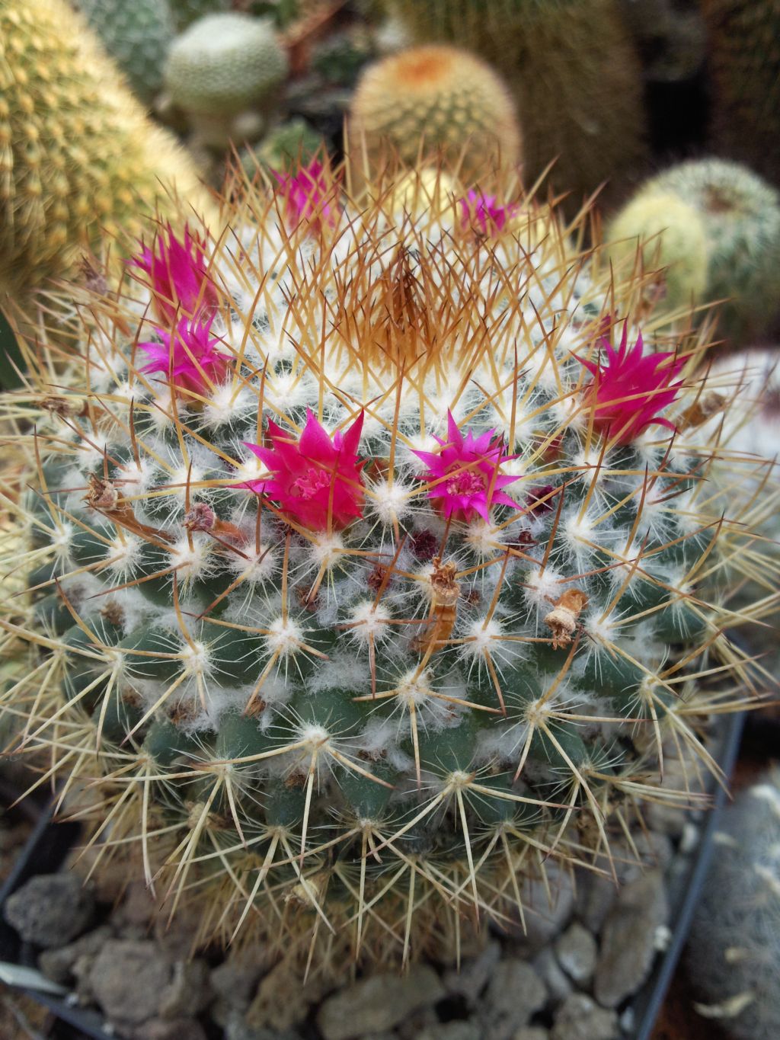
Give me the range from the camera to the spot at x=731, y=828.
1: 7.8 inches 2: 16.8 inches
1

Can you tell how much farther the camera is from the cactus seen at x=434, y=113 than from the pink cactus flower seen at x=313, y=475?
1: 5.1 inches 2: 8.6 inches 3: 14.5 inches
1

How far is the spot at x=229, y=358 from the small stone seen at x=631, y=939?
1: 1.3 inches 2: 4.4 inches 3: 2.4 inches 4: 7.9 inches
2

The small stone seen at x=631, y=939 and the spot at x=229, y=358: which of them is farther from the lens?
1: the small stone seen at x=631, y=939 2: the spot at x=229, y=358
1

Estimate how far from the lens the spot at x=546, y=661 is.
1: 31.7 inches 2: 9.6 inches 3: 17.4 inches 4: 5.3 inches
4

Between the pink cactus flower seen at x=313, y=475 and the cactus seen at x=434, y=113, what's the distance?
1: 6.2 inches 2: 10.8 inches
1

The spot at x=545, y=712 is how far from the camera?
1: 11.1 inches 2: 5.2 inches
2

